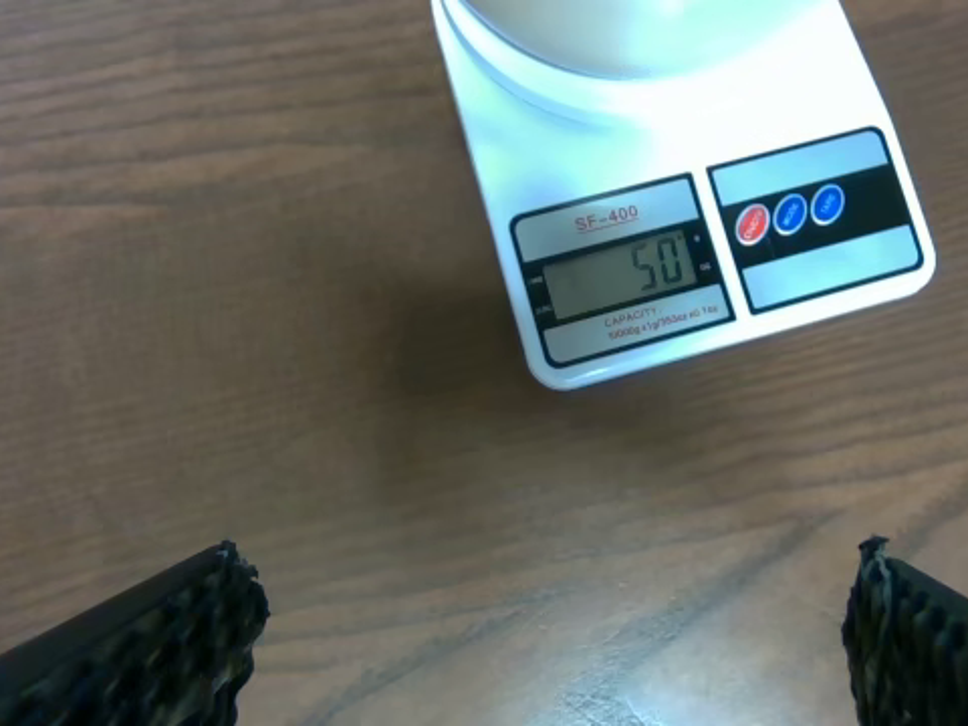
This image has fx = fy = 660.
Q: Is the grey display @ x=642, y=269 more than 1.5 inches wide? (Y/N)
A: N.
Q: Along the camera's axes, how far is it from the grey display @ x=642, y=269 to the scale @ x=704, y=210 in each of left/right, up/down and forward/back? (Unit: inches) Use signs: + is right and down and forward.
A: [0.9, -0.8, 0.1]
